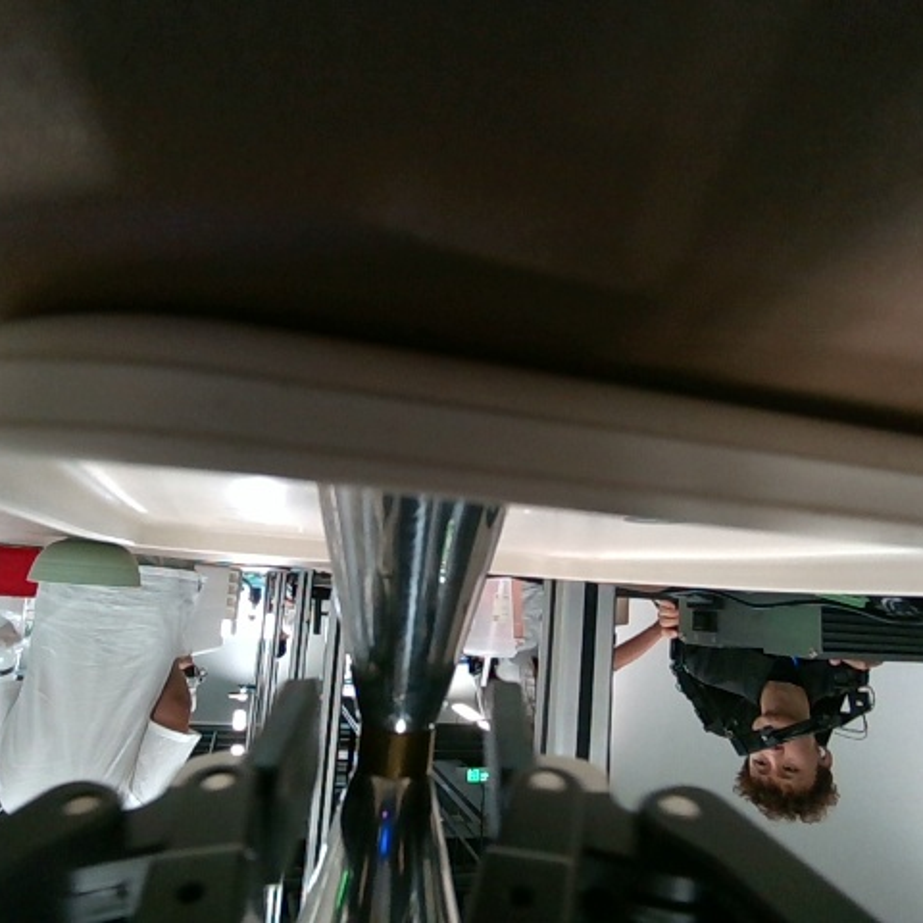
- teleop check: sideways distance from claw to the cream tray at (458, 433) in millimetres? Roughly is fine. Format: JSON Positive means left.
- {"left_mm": -11}
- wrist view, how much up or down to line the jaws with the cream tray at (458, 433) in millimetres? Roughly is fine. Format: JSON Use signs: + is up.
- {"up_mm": 74}
